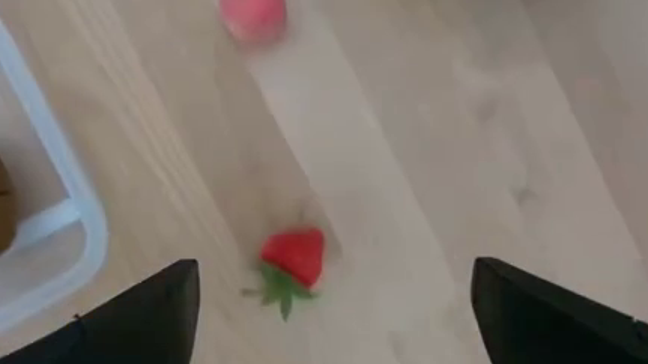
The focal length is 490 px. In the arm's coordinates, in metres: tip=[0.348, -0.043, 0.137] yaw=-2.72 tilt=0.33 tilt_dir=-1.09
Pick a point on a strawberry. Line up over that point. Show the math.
Strawberry: at (293, 260)
Spot straight below the gripper: (314, 221)
Gap right in the image ≈ -0.011 m
Gap up in the image ≈ -0.016 m
Image right, in the arm's axes = (cos(yaw), sin(yaw)) = (cos(-2.72), sin(-2.72)) = (-0.912, -0.409)
Image up, in the arm's axes = (-sin(yaw), cos(yaw)) = (0.409, -0.912)
Move = gap right · image right + gap up · image up = -0.011 · (-0.912, -0.409) + (-0.016) · (0.409, -0.912) = (0.003, 0.019) m
New position = tip + move = (0.348, -0.043) + (0.003, 0.019) = (0.351, -0.024) m
Distance to move = √(0.003² + 0.019²) = 0.019 m
Lined up already (within 0.02 m)? 0.019 < 0.02, so yes
